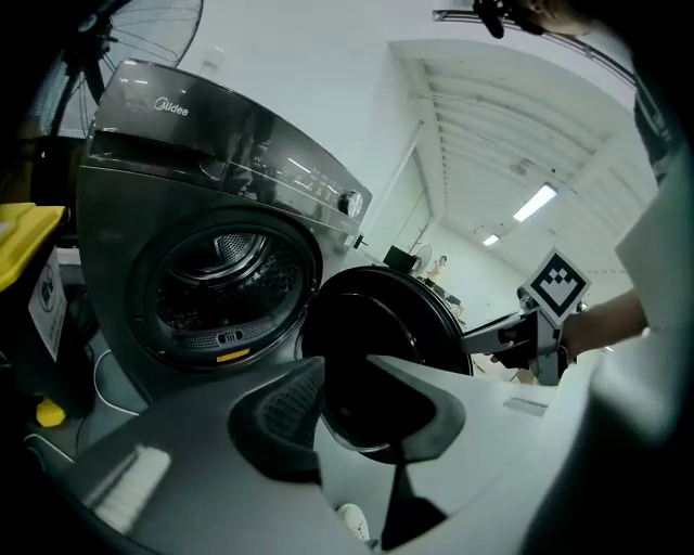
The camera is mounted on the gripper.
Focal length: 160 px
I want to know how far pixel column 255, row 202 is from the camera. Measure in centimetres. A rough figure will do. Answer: 22 centimetres
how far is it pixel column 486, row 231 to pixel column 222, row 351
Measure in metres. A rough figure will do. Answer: 5.88 metres
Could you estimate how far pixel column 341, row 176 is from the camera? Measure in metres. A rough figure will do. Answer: 0.32 metres
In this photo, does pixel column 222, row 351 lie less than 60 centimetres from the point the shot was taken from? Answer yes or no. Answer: Yes
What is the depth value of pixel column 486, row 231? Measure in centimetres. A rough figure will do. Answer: 388 centimetres
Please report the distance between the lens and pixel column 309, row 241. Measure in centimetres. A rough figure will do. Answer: 36 centimetres
